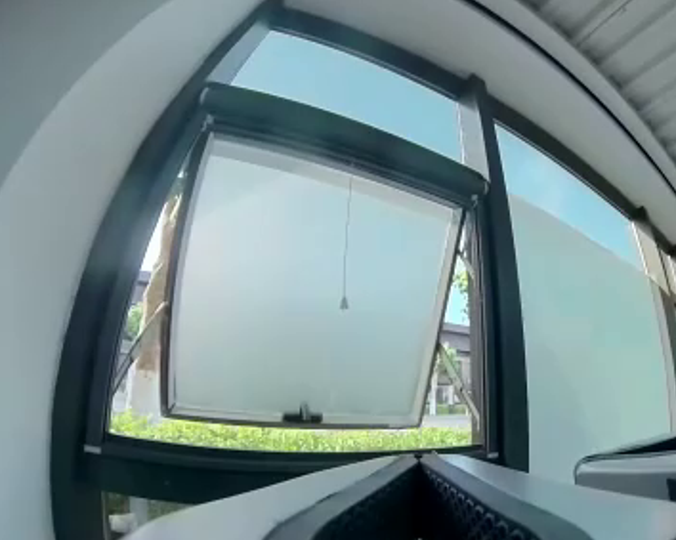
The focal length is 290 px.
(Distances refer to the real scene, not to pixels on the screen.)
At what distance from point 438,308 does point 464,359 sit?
19.7 cm

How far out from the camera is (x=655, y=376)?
3.014ft

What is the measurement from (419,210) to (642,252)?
1.90m

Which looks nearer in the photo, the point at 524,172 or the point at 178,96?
the point at 178,96

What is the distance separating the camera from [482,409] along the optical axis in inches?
22.93

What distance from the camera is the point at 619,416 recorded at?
0.75 metres

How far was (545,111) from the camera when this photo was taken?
1156 mm

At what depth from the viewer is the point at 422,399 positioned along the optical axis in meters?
0.87

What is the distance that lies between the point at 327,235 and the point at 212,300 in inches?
14.45

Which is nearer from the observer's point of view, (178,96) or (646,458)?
(646,458)

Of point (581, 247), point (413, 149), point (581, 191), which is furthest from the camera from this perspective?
point (581, 191)

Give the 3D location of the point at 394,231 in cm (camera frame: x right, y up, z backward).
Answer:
(17.1, 12.1, -89.2)

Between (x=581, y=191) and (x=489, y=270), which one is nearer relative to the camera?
(x=489, y=270)

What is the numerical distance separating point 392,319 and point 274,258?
39.9 centimetres

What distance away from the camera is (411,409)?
2.932ft

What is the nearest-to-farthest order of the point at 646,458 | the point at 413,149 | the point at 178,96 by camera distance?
1. the point at 646,458
2. the point at 178,96
3. the point at 413,149

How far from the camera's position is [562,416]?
26.95 inches

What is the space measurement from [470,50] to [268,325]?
134.6 centimetres

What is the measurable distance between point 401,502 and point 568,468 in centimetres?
106.4

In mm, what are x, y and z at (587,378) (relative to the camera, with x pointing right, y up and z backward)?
(921, -392, -772)

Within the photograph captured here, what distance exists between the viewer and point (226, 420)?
0.77m

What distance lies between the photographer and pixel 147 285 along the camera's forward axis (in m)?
0.71

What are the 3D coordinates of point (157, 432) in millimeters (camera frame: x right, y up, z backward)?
(-532, -427, -710)
